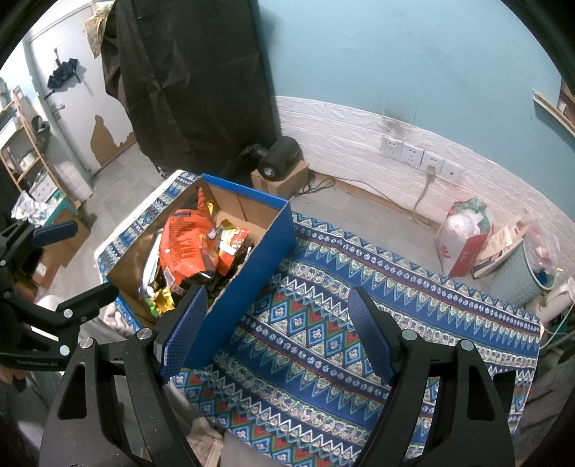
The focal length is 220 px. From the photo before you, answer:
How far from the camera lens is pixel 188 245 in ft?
0.906

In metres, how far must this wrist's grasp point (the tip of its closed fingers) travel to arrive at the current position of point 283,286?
0.250

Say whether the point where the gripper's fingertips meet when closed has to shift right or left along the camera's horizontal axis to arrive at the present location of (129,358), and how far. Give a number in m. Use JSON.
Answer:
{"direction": "left", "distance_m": 0.054}

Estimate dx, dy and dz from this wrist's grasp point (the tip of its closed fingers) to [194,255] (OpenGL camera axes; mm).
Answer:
(-107, 7, -133)

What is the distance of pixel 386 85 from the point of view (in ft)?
1.819

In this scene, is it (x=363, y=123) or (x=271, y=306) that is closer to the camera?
(x=271, y=306)

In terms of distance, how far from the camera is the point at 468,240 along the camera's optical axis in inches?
19.49

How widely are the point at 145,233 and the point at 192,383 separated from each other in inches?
11.22

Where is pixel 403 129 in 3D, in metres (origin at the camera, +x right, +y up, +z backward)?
(0.441, 0.362, -0.633)

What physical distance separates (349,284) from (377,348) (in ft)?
0.990

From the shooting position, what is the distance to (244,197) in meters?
0.416

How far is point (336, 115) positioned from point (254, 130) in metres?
0.357

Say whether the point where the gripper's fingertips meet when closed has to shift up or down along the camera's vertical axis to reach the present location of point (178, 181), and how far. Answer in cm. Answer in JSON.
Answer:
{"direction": "up", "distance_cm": 19.2}

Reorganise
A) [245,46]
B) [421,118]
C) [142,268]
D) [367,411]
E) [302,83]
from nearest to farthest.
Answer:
1. [367,411]
2. [142,268]
3. [421,118]
4. [245,46]
5. [302,83]

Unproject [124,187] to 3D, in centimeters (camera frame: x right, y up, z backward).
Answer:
(-124.0, 36.0, -143.7)

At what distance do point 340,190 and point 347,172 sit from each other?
99 millimetres

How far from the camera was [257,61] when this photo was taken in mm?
688

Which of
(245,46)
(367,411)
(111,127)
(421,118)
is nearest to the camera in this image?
(367,411)

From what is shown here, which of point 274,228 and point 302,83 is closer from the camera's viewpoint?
point 274,228

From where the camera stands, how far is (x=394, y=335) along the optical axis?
7.0 cm

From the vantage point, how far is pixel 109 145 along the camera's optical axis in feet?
5.882

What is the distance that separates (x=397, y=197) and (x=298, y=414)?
0.887 m

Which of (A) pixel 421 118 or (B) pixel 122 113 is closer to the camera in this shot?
(A) pixel 421 118

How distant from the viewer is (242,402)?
0.820ft

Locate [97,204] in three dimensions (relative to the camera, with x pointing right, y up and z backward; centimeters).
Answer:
(-150.6, 23.2, -137.5)

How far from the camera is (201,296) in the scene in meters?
0.101

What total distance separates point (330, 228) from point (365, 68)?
593mm
